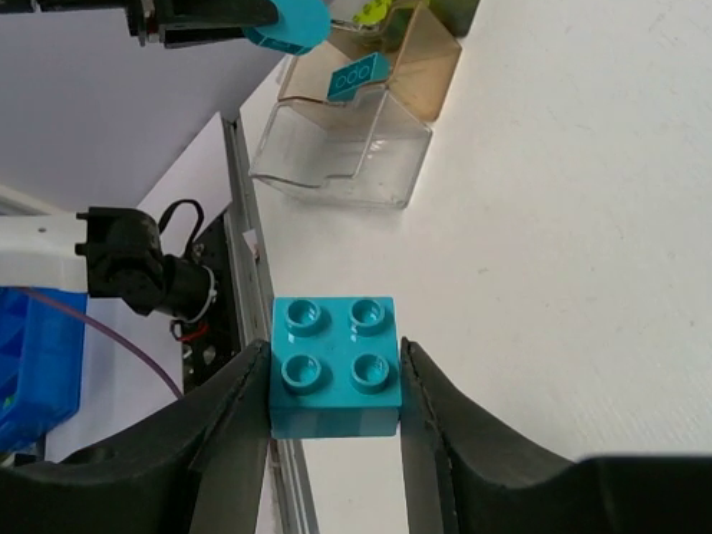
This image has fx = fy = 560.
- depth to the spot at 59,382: 80.4 cm
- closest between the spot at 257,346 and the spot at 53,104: The spot at 257,346
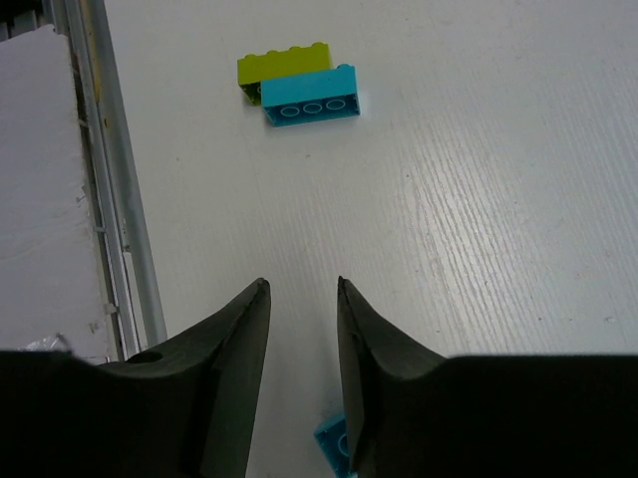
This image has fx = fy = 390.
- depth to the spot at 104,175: 31.0 cm
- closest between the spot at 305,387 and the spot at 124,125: The spot at 305,387
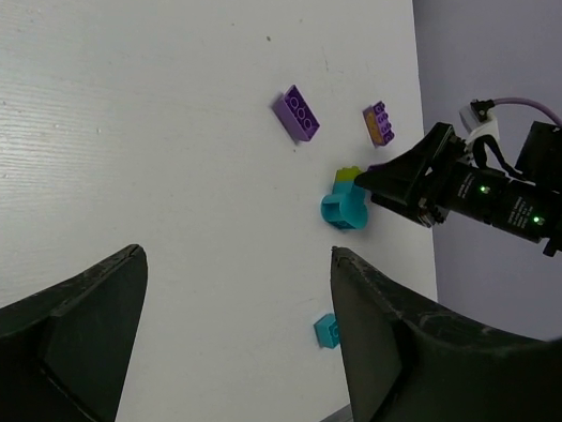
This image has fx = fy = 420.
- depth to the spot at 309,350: 53.2 cm
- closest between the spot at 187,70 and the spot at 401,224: The spot at 187,70
